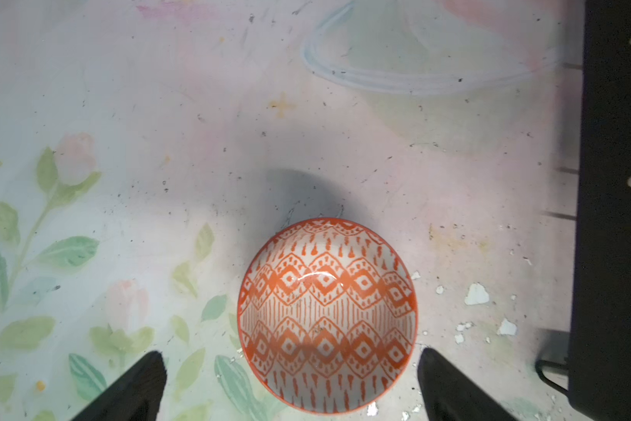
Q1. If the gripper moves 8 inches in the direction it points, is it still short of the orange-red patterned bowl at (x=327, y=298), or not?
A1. No.

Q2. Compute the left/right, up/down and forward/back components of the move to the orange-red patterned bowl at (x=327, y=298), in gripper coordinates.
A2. Right 1.1 inches / down 2.3 inches / forward 3.3 inches.

